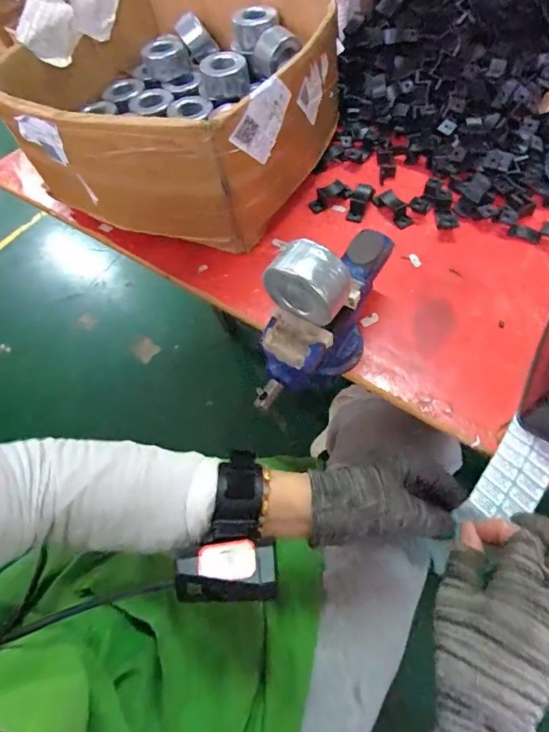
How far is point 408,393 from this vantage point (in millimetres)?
393

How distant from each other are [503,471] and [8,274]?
1672mm

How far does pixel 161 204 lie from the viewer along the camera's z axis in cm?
44.9

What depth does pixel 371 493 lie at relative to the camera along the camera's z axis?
0.335 metres

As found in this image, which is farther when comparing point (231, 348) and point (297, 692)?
point (231, 348)

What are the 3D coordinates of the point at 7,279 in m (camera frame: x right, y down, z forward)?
(-0.927, -0.332, 1.495)

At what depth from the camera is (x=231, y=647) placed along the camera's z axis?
0.411 m

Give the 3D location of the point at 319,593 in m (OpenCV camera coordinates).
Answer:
(0.046, 0.201, 0.436)

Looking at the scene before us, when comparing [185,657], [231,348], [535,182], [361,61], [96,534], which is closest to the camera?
[96,534]

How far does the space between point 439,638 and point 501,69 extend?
0.619 m

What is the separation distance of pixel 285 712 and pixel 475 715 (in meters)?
0.192

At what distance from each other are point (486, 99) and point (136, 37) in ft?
1.698

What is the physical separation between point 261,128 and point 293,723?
52.6cm

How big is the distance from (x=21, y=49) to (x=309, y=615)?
69.4cm

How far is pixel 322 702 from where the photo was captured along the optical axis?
0.422 meters

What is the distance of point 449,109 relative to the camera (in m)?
0.491

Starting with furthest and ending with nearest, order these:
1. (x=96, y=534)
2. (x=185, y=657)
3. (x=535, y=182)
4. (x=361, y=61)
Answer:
(x=361, y=61)
(x=535, y=182)
(x=185, y=657)
(x=96, y=534)

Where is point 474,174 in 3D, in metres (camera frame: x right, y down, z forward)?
(0.257, -0.247, 0.466)

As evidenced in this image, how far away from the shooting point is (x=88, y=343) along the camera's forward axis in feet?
5.073

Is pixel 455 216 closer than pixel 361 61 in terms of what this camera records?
Yes

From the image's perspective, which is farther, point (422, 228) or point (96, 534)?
point (422, 228)

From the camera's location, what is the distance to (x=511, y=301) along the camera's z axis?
413mm

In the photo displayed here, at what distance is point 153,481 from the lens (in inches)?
13.66
